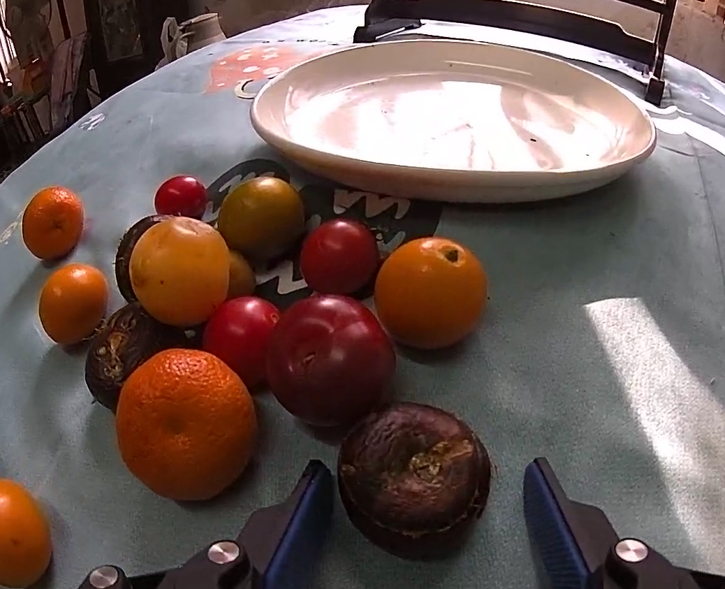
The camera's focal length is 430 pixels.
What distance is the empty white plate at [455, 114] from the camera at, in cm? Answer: 27.3 cm.
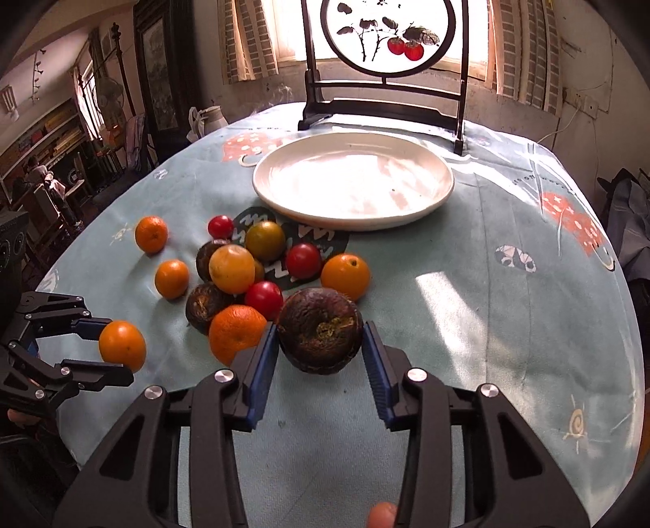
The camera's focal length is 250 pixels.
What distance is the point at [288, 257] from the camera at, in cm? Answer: 21.1 cm.
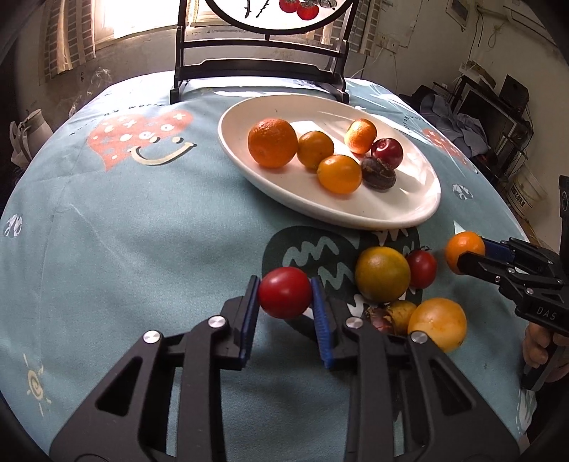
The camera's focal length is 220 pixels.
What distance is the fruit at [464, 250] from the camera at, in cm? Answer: 13.2 cm.
